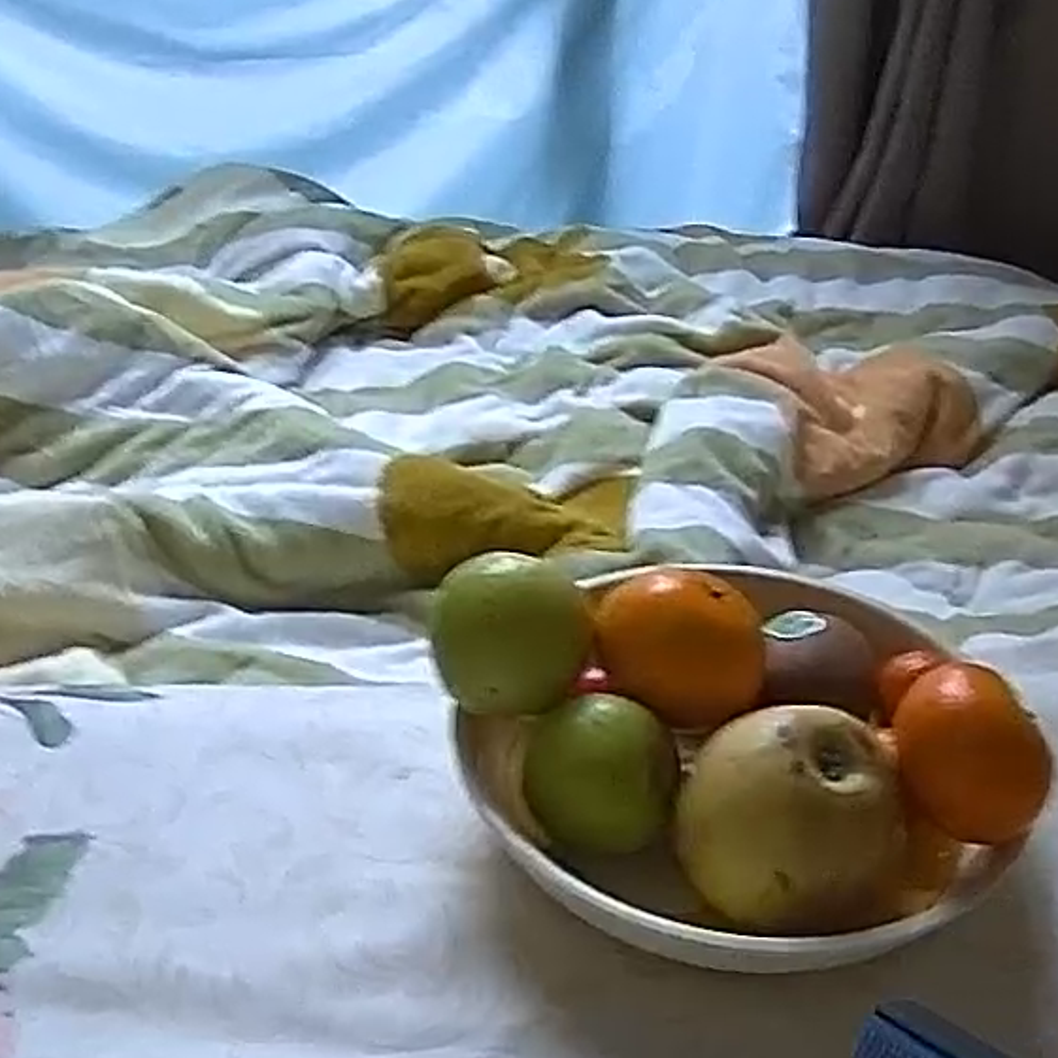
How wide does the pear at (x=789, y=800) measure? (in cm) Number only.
6.7

